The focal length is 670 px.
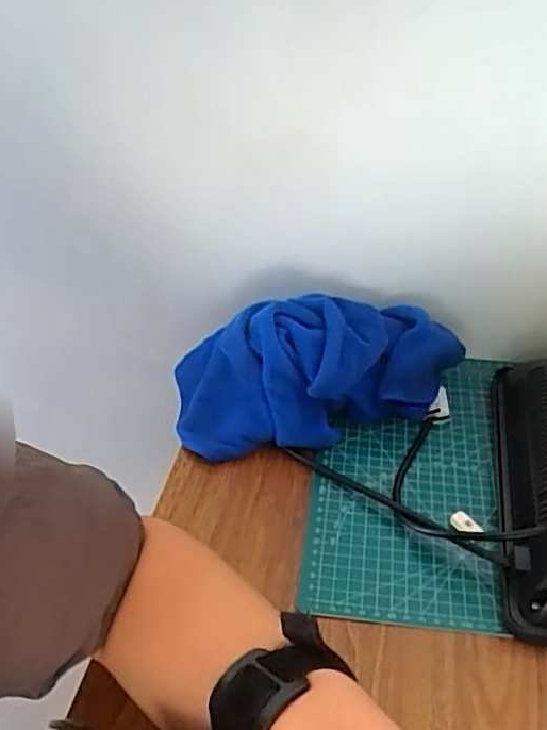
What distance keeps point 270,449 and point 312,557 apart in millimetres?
104

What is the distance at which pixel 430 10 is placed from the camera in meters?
0.236

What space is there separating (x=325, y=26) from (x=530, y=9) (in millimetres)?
101

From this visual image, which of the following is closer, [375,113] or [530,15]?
[530,15]

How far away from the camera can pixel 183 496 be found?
507mm

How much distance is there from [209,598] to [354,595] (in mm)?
160

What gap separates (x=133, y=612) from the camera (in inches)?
12.56

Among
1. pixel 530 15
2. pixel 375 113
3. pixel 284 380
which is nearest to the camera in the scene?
pixel 530 15

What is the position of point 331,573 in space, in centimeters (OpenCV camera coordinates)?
(4.0, 14.6, 45.2)

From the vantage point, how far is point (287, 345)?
1.741 ft

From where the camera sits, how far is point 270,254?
0.637 m

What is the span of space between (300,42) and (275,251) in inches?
11.36

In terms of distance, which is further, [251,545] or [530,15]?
[251,545]

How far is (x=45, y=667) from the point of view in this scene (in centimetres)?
29.5

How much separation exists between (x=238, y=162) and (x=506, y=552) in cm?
35.6

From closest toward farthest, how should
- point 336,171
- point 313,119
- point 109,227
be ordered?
point 313,119 → point 336,171 → point 109,227

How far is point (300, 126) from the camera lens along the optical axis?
0.446 metres

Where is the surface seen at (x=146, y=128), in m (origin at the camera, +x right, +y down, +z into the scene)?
(-0.098, -0.182, 0.561)

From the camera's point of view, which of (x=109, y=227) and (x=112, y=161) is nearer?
(x=112, y=161)

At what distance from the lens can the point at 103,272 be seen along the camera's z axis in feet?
2.400

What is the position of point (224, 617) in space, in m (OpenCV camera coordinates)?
(-0.023, 0.115, 0.295)

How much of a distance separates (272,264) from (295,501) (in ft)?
0.803

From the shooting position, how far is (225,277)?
692mm
